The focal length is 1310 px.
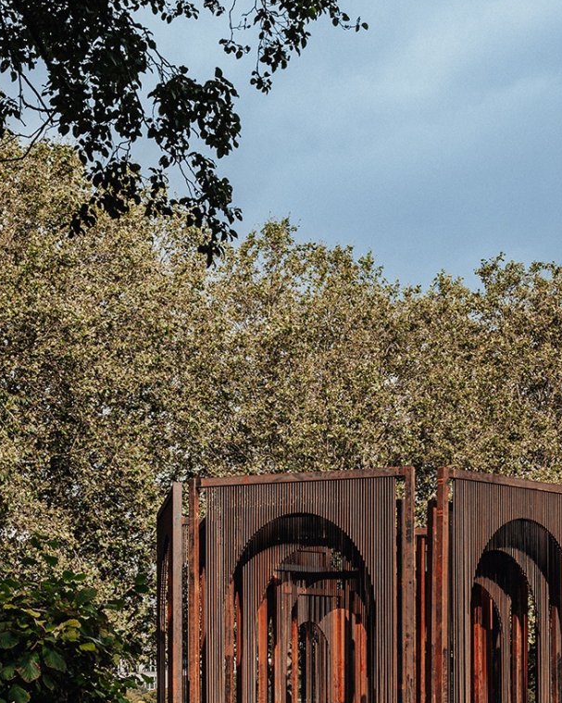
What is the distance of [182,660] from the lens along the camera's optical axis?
77.6 feet

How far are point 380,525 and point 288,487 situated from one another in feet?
5.70

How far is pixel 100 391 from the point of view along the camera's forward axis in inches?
1155

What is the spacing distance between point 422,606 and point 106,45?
1551 centimetres

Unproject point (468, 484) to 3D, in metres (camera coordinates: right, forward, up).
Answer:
(3.26, 22.91, -2.33)

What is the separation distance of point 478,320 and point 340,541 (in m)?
16.7

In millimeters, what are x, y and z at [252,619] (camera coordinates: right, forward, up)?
(-507, 23068, -4753)

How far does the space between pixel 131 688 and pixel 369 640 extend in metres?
17.6

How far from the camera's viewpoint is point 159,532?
2481 centimetres

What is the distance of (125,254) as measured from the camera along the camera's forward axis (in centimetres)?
3192

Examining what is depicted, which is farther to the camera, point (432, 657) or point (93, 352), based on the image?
point (93, 352)

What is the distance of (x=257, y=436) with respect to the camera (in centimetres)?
3218

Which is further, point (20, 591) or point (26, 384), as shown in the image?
point (26, 384)

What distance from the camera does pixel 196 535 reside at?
23.5 meters

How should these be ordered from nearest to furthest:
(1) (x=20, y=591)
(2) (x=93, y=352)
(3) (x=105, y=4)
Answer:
(1) (x=20, y=591) < (3) (x=105, y=4) < (2) (x=93, y=352)

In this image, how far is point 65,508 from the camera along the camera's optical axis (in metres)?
29.5

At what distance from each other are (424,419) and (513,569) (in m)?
6.23

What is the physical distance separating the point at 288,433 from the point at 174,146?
21.3 m

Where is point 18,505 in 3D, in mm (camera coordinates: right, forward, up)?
(-5445, 26845, -3179)

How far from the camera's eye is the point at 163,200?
11733 mm

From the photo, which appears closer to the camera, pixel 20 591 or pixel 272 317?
pixel 20 591

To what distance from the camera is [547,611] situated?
2495 cm

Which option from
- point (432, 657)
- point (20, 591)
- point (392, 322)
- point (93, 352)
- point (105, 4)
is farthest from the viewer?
point (392, 322)
